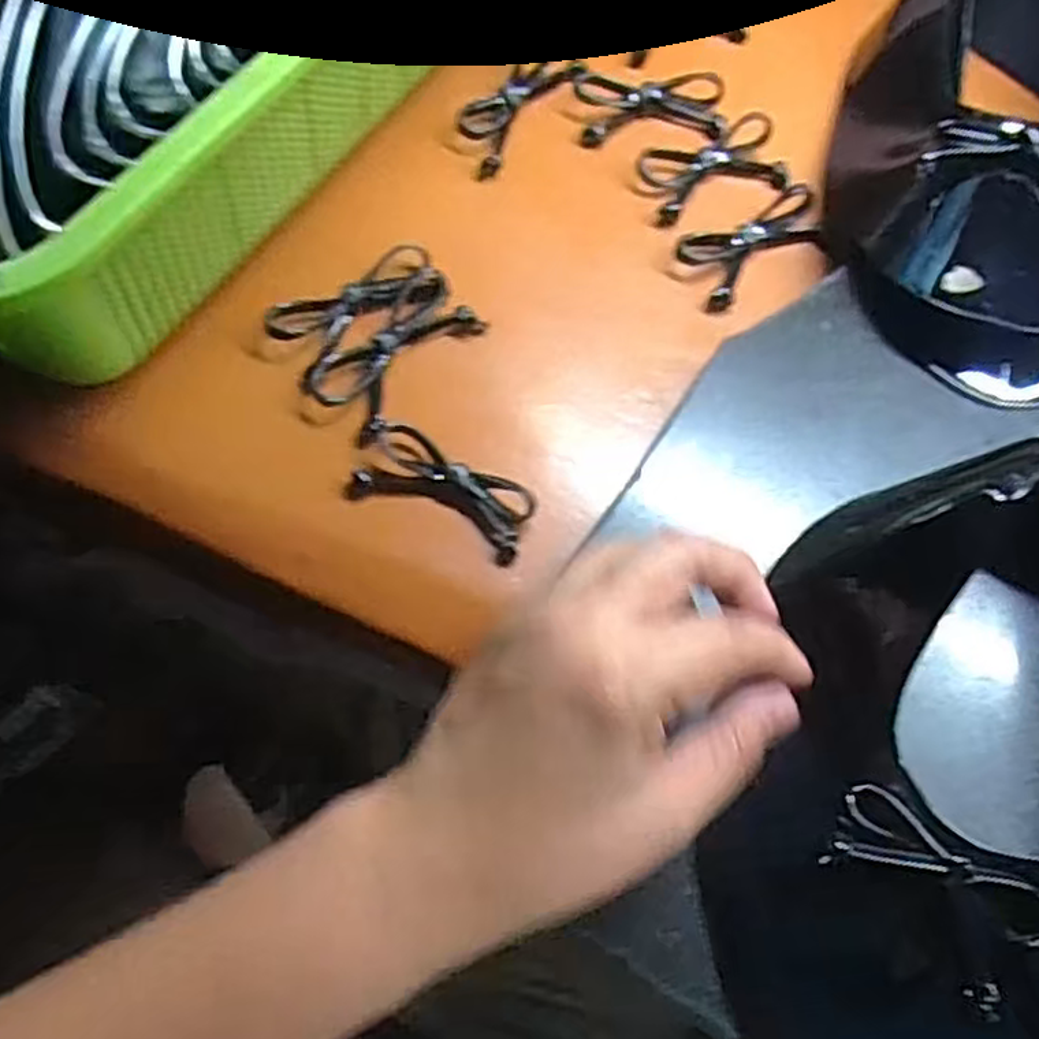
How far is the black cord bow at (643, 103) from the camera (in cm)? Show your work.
Endpoints: (575, 98), (724, 88)
Physical size ≈ 7.5 cm
Size in pixels = √((724 - 575)² + (98 - 88)²) = 149 px
Focal length ≈ 920 px
Distance from the camera = focal length × physical size / size in pixels = 920 × 7.5 / 149 = 46.3 cm
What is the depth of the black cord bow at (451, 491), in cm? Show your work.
Endpoints: (363, 447), (529, 521)
Physical size ≈ 7.4 cm
Size in pixels = √((529 - 363)² + (521 - 447)²) = 182 px
Distance from the camera = focal length × physical size / size in pixels = 920 × 7.4 / 182 = 37.4 cm
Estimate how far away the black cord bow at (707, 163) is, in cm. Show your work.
Endpoints: (635, 175), (773, 129)
Physical size ≈ 7.2 cm
Size in pixels = √((773 - 635)² + (175 - 129)²) = 145 px
Distance from the camera = focal length × physical size / size in pixels = 920 × 7.2 / 145 = 45.7 cm
